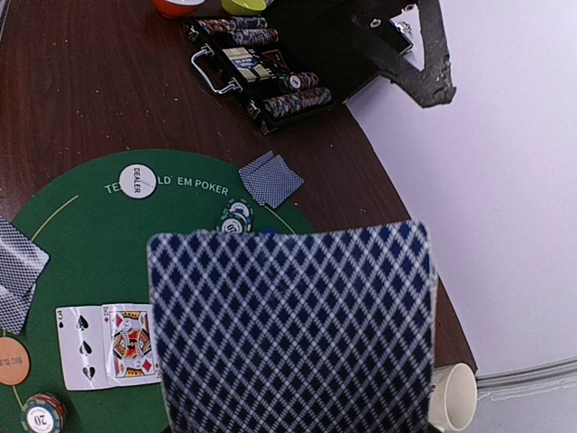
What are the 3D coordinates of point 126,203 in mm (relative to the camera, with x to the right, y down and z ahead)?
(-197, -13, 327)

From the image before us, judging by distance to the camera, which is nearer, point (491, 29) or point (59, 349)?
point (59, 349)

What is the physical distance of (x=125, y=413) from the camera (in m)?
0.231

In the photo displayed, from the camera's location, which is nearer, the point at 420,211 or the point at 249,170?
the point at 249,170

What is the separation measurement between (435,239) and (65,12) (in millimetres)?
885

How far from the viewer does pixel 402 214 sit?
629 mm

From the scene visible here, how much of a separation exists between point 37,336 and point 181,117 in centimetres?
35.0

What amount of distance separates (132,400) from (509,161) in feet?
2.219

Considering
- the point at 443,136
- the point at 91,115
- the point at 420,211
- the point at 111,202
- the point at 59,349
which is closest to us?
the point at 59,349

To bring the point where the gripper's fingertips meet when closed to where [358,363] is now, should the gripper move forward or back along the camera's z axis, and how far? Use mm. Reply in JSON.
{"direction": "back", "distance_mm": 39}

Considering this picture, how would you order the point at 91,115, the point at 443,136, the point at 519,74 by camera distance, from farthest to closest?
the point at 443,136 > the point at 519,74 > the point at 91,115

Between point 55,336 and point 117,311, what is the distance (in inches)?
2.97

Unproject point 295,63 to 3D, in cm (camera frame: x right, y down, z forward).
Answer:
(0.6, -32.5, 60.7)

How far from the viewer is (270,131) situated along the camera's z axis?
1.620 feet

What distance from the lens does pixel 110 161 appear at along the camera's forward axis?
33.4 cm

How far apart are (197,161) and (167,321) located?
1.264 feet

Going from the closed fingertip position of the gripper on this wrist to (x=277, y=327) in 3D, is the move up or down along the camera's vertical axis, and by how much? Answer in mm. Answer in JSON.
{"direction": "up", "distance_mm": 33}

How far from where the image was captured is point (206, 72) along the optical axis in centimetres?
48.8

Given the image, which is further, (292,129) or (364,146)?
(364,146)

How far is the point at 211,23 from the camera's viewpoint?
0.503m

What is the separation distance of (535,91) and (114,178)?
0.679 metres

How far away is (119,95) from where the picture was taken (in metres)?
0.378

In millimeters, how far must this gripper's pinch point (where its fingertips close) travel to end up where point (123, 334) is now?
250

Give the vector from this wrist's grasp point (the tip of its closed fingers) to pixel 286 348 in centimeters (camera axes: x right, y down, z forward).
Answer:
(-0.3, -2.9, -3.7)

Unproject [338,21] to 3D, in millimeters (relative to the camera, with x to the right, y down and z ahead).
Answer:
(22, -94, 128)

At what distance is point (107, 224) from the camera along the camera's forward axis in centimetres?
30.4

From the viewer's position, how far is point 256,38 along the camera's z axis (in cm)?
55.8
